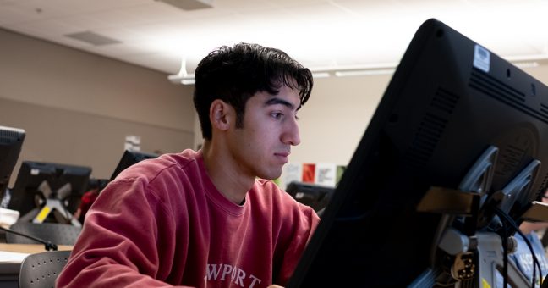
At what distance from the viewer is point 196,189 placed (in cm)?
130

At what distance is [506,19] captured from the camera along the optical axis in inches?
250

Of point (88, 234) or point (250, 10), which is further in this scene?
point (250, 10)

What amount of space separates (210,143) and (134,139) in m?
9.02

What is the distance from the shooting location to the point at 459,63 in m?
0.84

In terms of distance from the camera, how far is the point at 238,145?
1349 mm

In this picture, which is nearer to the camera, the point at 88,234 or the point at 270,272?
the point at 88,234

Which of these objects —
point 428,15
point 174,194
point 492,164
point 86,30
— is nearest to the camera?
point 492,164

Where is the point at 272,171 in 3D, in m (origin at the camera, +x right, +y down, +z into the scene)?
(0.00, 0.05, 1.31)

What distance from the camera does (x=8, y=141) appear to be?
2766mm

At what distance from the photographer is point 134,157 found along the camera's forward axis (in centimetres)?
194

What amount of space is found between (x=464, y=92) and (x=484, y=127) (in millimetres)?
78

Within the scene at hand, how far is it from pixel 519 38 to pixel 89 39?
5000 mm

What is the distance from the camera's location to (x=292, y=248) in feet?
4.88

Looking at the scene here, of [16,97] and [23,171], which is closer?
[23,171]

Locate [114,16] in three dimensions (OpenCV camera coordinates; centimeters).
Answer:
(-165, -132, 724)

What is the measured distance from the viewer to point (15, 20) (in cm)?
801

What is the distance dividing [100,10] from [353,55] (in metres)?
2.99

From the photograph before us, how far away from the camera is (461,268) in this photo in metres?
0.95

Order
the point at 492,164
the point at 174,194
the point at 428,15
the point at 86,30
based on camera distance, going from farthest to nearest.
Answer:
the point at 86,30 → the point at 428,15 → the point at 174,194 → the point at 492,164

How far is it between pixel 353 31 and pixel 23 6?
344 centimetres

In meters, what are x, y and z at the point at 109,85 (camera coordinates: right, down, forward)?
(-2.33, -0.83, 9.88)

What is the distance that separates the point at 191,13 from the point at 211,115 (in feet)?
18.7
